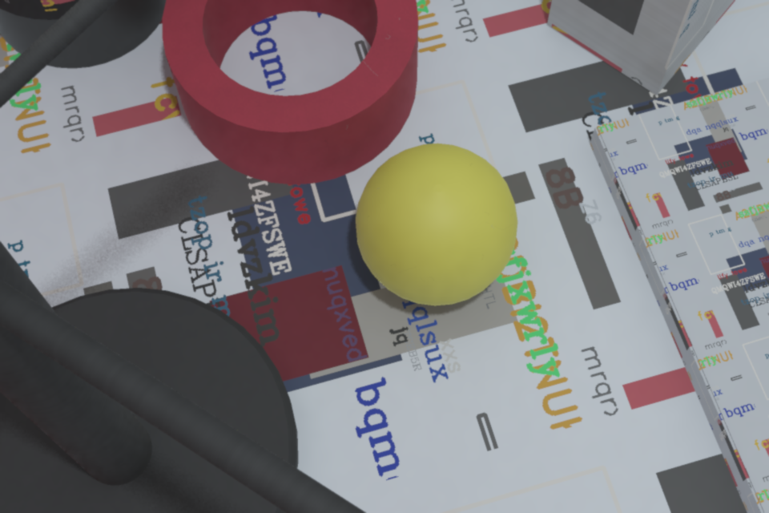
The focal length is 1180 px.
Report the point-to-point distance between the surface at (457, 467) and the ball at (436, 224).
Answer:
~10.3 cm
Find the depth of the ball at (436, 224).
Answer:
~45.4 cm
How far does the camera sit from the surface at (457, 467)?
Answer:
~48.1 cm
